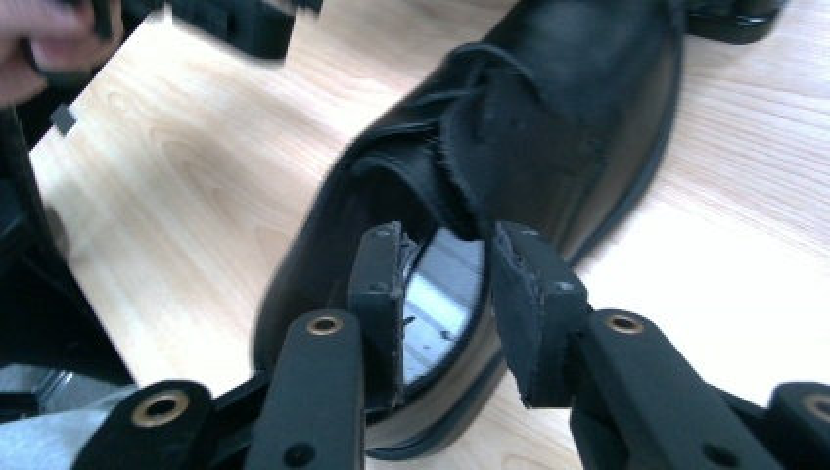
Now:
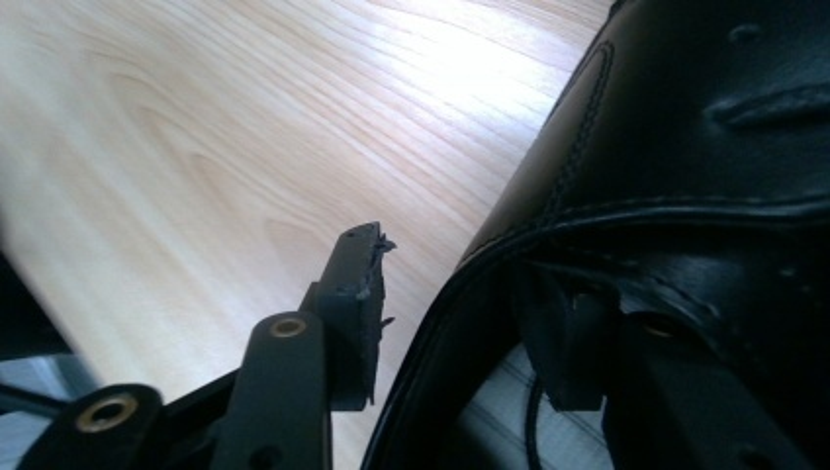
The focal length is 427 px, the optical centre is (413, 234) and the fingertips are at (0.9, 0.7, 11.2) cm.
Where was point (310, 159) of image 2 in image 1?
[290, 189]
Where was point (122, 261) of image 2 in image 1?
[150, 262]
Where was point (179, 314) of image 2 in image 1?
[186, 296]
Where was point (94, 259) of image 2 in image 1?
[130, 263]
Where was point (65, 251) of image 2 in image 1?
[109, 259]
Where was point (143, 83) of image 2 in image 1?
[187, 146]
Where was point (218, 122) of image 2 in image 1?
[233, 169]
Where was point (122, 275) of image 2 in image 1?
[148, 272]
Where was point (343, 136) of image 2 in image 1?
[313, 174]
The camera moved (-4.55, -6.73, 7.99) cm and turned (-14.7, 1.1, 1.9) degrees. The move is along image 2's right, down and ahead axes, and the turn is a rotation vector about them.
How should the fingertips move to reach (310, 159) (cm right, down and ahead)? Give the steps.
In image 1: (290, 189)
Lens distortion: small
With the camera's turn undone = (290, 189) rotated by (14.7, -1.1, -1.9) degrees = (270, 77)
Parallax in y = 77 − 159 = -82 px
Pixels from centre = 77 − 234 = -157 px
Depth = (focal length × move down − pixels from centre × move ahead) ÷ parallax = (427 × (-6.73) − (-157) × 7.99) ÷ (-82) = (-2873.71 − (-1254.43)) ÷ (-82) = -1619.28 ÷ (-82) = 19.7 cm
Right of the camera = (x − centre x) × depth ÷ focal length = (310 − 413) × 19.7 ÷ 427 = -4.8 cm
Down from the camera = (y − centre y) × depth ÷ focal length = (159 − 234) × 19.7 ÷ 427 = -3.5 cm
From the fingertips = (right, down, depth) − fingertips = (-4.8, -3.5, 19.7) − (0.9, 0.7, 11.2) = (-5.7, -4.2, 8.5) cm
Would the fingertips close on that exact spot? no
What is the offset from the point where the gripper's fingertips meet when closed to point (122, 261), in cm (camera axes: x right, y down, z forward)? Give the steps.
In image 1: (150, 262)
Lens distortion: small
With the camera's turn undone = (150, 262) rotated by (14.7, -1.1, -1.9) degrees = (134, 160)
Parallax in y = 160 − 261 = -101 px
Pixels from centre = 160 − 234 = -74 px
Depth = (focal length × move down − pixels from centre × move ahead) ÷ parallax = (427 × (-6.73) − (-74) × 7.99) ÷ (-101) = (-2873.71 − (-591.26)) ÷ (-101) = -2282.45 ÷ (-101) = 22.6 cm
Right of the camera ≈ -15.6 cm
Down from the camera ≈ 1.4 cm
From the fingertips = (right, down, depth) − fingertips = (-15.6, 1.4, 22.6) − (0.9, 0.7, 11.2) = (-16.5, 0.7, 11.4) cm
Would the fingertips close on that exact spot? no
